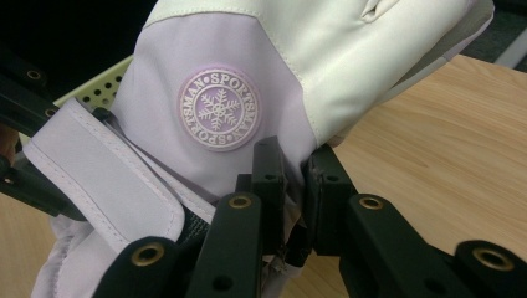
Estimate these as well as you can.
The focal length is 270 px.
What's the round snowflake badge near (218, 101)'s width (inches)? Approx. 1.1 in
